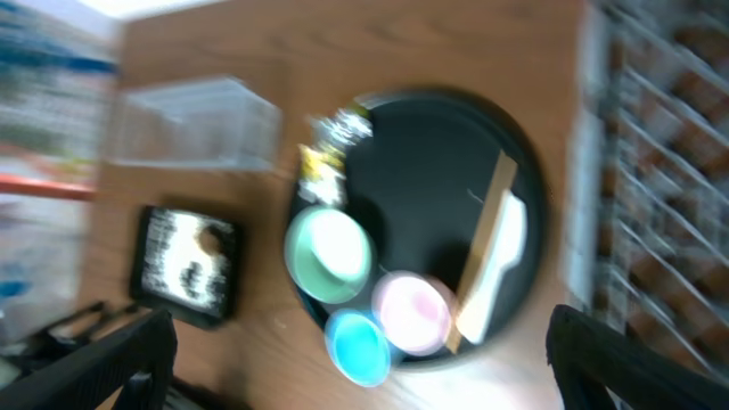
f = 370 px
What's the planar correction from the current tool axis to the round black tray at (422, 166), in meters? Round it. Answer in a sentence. The sideways and vertical offset from the gripper's axis to the round black tray at (422, 166) is 0.08 meters to the right and 0.09 meters down.
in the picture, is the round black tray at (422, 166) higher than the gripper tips Yes.
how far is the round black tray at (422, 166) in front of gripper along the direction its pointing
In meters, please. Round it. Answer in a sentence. The gripper's remaining advance to be level with the round black tray at (422, 166) is 0.40 meters.
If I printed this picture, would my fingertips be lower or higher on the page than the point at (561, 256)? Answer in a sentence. The fingertips are lower in the picture.
